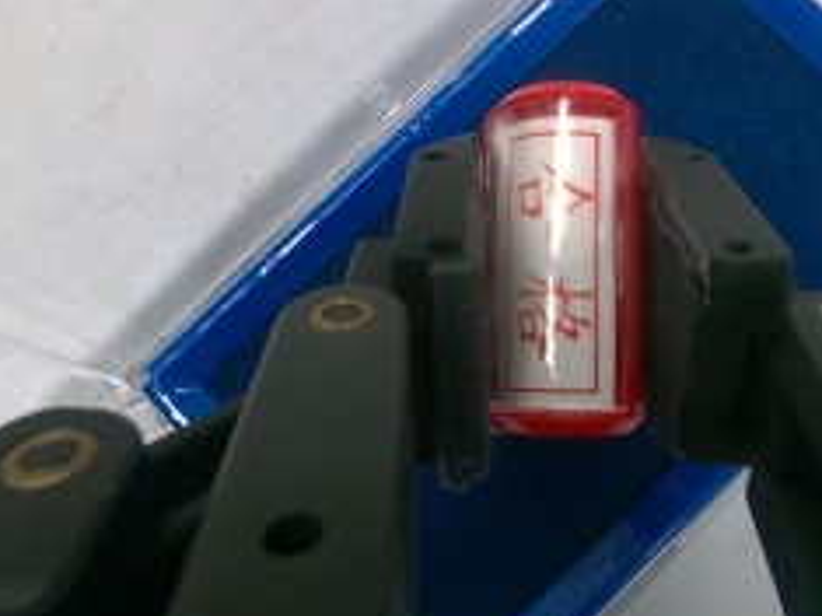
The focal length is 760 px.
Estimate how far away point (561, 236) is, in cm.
10.2
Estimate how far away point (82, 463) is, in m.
0.062
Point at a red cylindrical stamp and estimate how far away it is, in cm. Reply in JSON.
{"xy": [561, 145], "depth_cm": 10.3}
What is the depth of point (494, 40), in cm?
13.4
